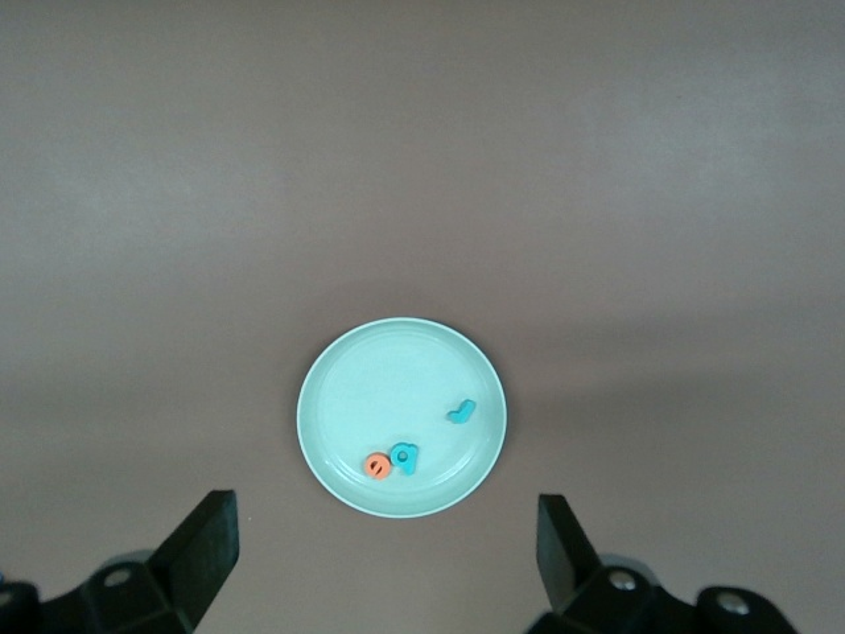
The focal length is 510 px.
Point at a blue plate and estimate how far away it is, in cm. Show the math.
Pixel: (403, 379)
Endpoints: (297, 418), (506, 418)
Span in the image = 506 - 297 = 209 px
Actual span: about 20.0 cm
Distance from the camera = focal length * actual span / span in the image = 510 * 20.0 / 209 = 48.8 cm
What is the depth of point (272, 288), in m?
0.49
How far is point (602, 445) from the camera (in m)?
0.52
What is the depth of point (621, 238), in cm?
49.5
